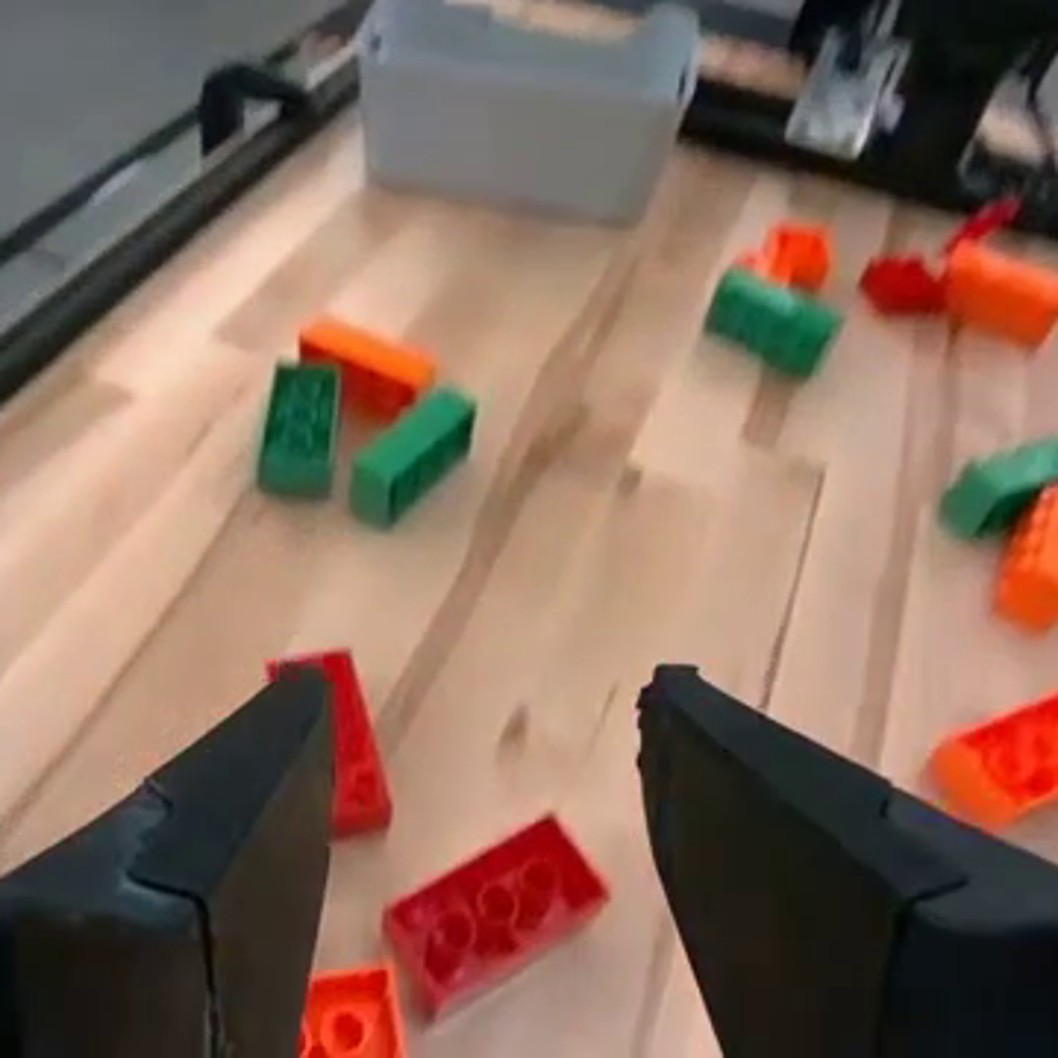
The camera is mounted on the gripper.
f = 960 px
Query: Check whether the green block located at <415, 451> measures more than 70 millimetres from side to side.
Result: no
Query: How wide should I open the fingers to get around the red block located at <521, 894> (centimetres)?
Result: roughly 3.3 centimetres
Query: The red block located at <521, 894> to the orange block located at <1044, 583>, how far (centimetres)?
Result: I get 25.7 centimetres.
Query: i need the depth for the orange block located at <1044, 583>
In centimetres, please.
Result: Close to 38.2 centimetres.
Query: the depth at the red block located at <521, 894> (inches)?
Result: 11.6 inches or so.
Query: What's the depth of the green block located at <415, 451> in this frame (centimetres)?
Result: The green block located at <415, 451> sits about 39.9 centimetres away.
